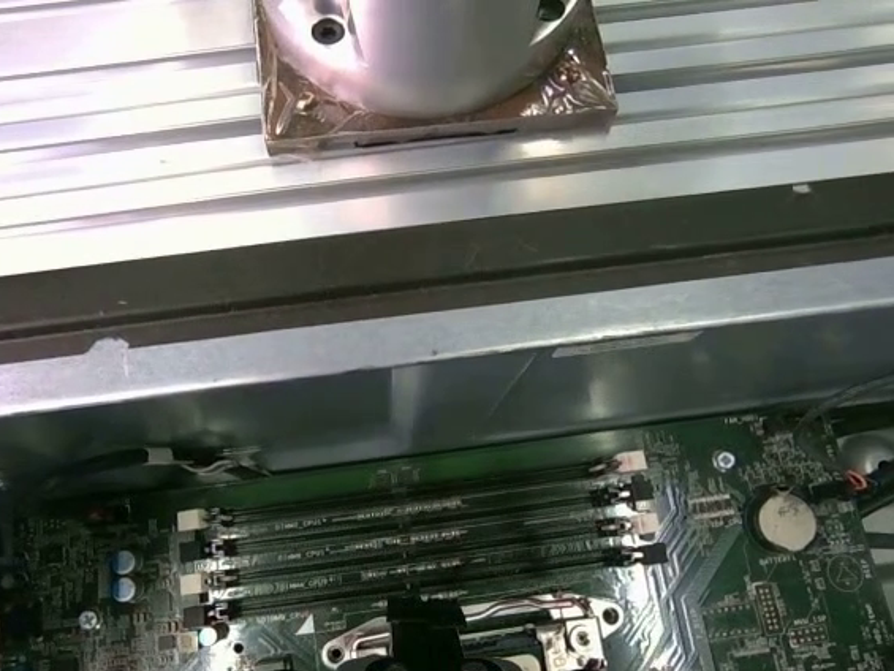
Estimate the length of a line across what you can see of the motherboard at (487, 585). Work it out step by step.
True span ≈ 30.4 cm
Edges: (8, 585), (878, 585)
Apparent span = 878 - 8 = 870 px
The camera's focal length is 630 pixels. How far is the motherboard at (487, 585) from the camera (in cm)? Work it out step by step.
Depth = focal length × true span / apparent span = 630 × 30.4 / 870 = 22.0 cm
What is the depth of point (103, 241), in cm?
27.1
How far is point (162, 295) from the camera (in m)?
0.082
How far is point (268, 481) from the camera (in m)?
0.225
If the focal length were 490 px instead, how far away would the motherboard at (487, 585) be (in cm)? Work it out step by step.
Depth = focal length × true span / apparent span = 490 × 30.4 / 870 = 17.1 cm
